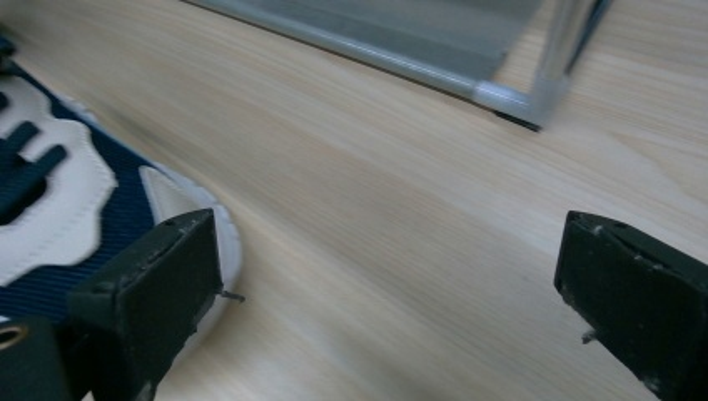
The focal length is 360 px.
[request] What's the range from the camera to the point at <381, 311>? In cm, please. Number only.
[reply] 14.2
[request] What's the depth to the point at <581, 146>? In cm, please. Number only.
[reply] 16.3
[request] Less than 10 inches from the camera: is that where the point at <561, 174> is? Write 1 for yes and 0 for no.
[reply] 1
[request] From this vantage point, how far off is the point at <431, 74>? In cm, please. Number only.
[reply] 18.6
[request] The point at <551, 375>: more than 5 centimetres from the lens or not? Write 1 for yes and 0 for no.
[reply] 1
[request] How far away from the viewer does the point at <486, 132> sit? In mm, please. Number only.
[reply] 175
